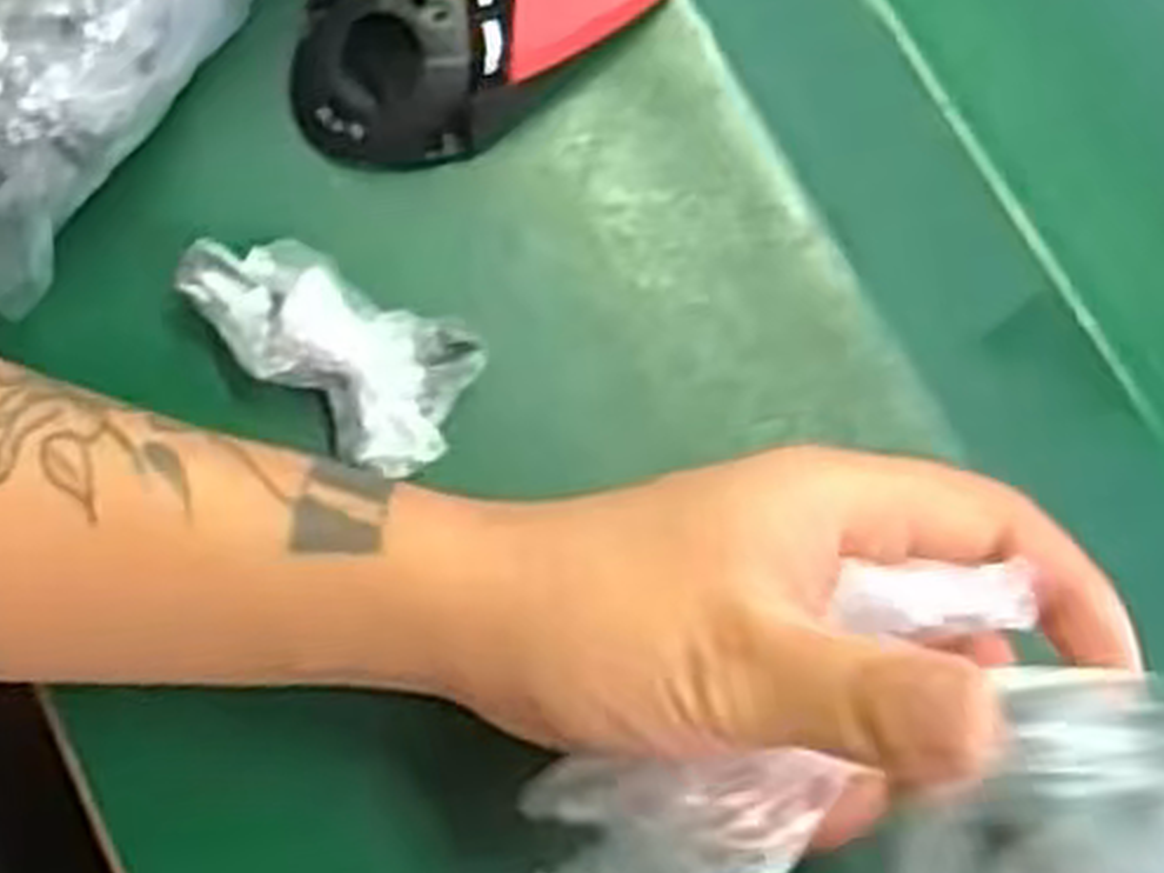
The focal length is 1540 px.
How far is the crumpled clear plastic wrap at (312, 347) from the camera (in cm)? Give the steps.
Edges: (175, 276), (451, 421)
Real size ≈ 8.6 cm
Size in the image = √((451 − 175)² + (421 − 276)²) = 312 px
Depth = focal length × real size ÷ size in the image = 1540 × 8.6 ÷ 312 = 42.4 cm
